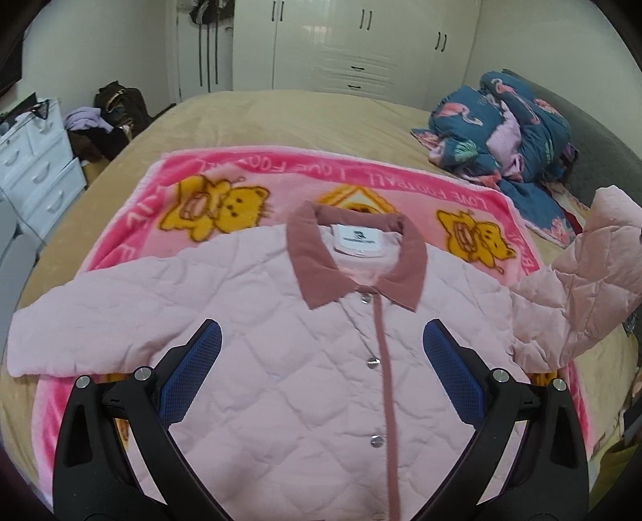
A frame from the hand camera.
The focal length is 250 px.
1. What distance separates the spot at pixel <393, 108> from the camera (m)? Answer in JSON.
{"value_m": 1.26}
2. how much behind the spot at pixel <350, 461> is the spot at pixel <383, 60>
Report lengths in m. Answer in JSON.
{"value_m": 1.61}
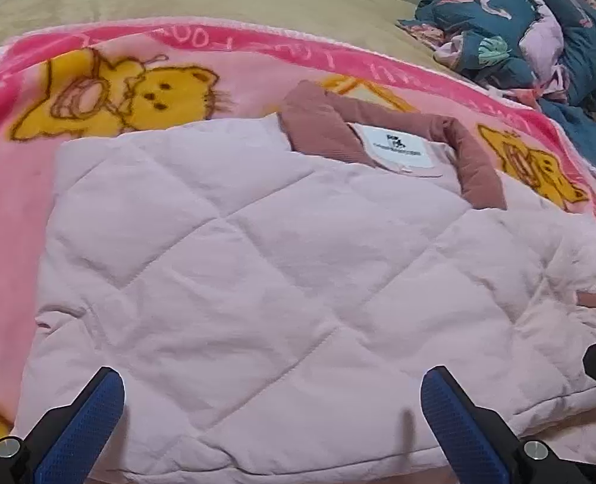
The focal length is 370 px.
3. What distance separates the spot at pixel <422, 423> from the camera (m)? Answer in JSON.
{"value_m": 0.12}
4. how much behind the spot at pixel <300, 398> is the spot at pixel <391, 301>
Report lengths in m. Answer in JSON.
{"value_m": 0.04}
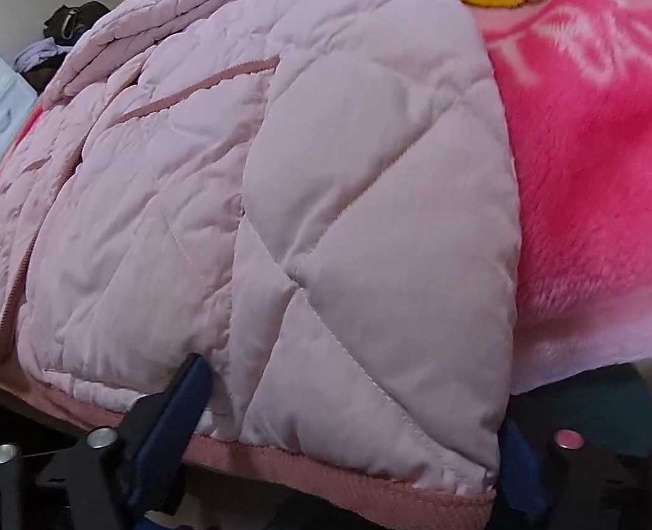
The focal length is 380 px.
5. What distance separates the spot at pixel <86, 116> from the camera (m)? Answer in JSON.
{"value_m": 0.28}
